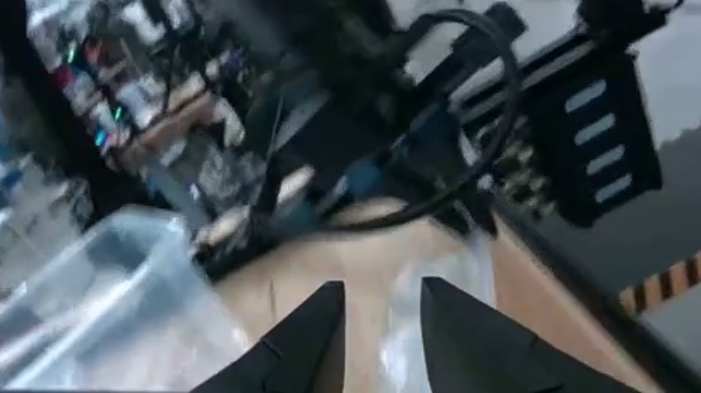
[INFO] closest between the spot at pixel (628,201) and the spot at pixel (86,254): the spot at pixel (86,254)
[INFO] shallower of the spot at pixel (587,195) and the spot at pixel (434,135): the spot at pixel (434,135)
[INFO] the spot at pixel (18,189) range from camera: 3.75 metres
